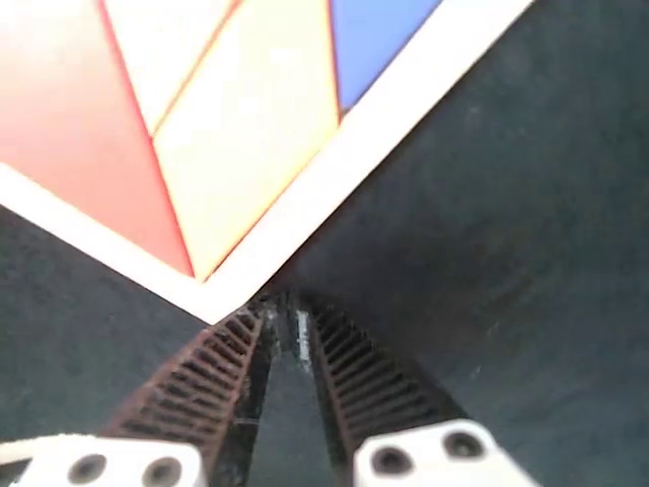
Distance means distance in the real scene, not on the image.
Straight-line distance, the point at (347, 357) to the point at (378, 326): 1.9cm.
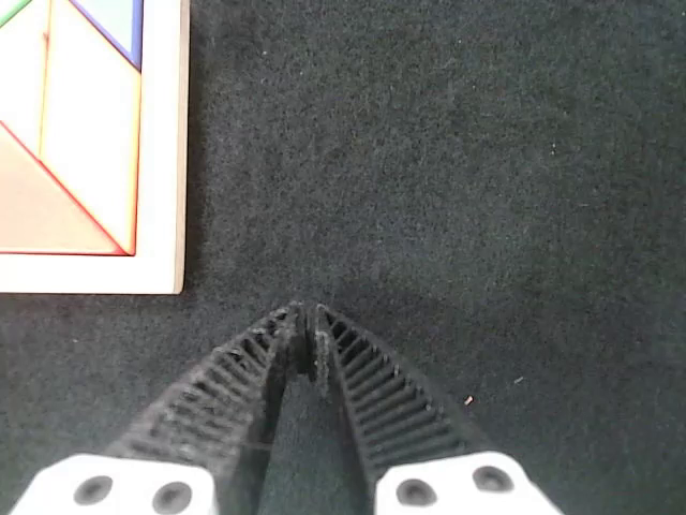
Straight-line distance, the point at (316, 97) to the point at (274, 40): 2.0cm.
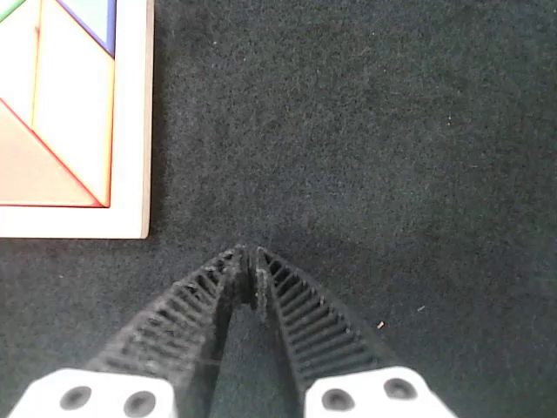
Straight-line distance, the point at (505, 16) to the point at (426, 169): 6.3cm.
